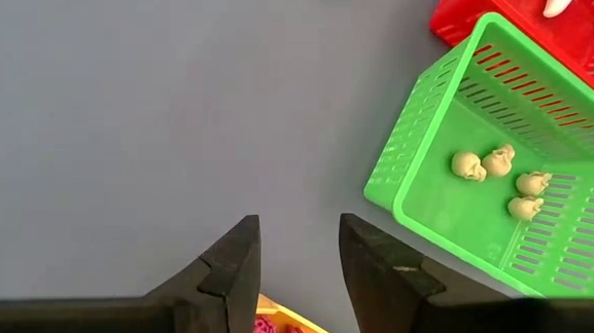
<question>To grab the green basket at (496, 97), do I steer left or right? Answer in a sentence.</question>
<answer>Measured against the claw, the green basket at (496, 97) lies right.</answer>
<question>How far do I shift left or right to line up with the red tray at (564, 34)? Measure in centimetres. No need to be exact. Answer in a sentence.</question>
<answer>Measured left/right from the fingertips, the red tray at (564, 34) sits 20 cm to the right.</answer>
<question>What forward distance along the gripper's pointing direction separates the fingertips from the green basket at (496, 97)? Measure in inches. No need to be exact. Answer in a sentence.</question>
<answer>Counting only the direction the gripper points, the green basket at (496, 97) is ahead of the jaw tips by 4 in.</answer>
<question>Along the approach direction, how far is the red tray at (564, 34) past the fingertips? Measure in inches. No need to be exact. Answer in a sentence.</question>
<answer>Looking down the gripper's axis, the fingertips are behind the red tray at (564, 34) by 7 in.</answer>
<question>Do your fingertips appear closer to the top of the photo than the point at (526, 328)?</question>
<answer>Yes.</answer>
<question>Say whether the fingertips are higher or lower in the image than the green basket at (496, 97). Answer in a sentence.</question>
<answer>The fingertips are lower in the image.</answer>
